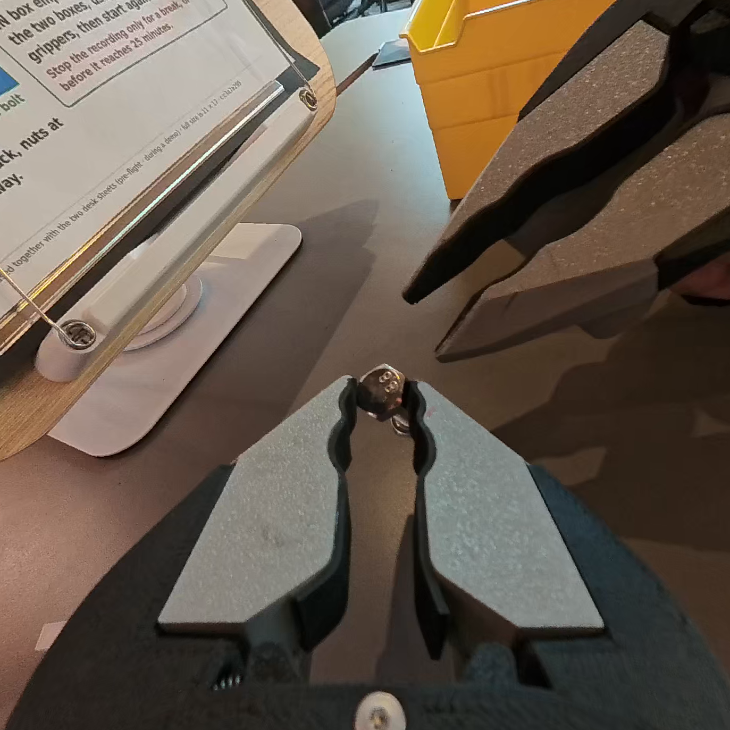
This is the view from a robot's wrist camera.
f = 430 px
Am I right that the spot at x=310, y=424 is closer to the camera than the bolt located at x=382, y=391, or not? Reply YES or NO.
YES

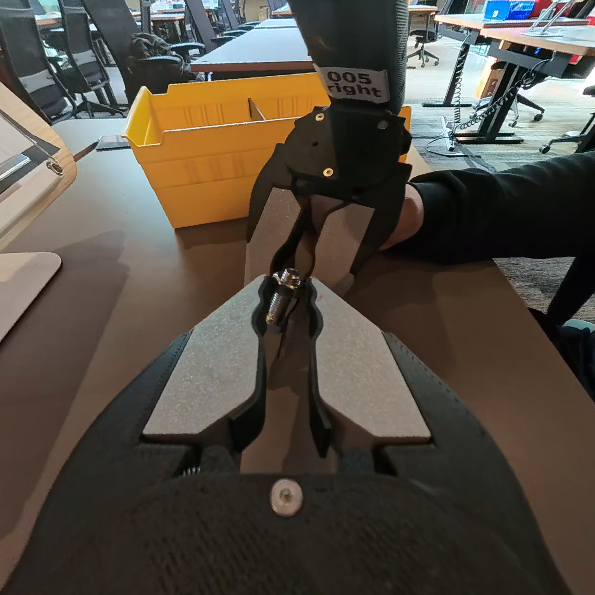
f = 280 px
Am I right that the spot at x=449, y=104 is closer to the camera than the yellow bin located at x=209, y=168, or not? Reply YES or NO.
NO

